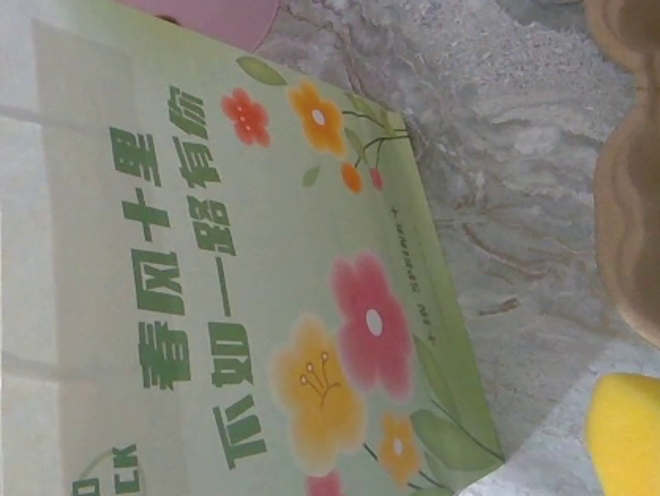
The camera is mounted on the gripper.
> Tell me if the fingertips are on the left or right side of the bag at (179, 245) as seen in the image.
right
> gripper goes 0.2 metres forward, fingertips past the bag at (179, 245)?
yes
